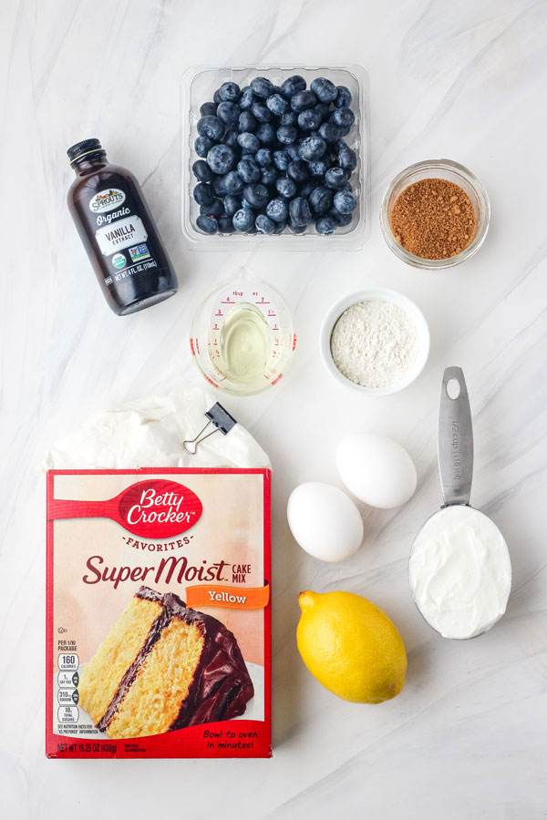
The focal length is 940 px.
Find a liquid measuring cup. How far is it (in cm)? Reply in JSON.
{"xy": [242, 337], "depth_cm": 61.6}
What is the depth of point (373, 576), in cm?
61.4
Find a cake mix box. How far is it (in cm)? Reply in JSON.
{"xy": [158, 613], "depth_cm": 59.2}
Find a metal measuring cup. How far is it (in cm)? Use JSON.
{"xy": [436, 527], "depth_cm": 59.3}
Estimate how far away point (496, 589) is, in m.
0.585
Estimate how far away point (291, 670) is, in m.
0.610
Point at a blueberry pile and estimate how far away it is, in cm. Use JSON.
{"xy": [274, 157], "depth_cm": 60.6}
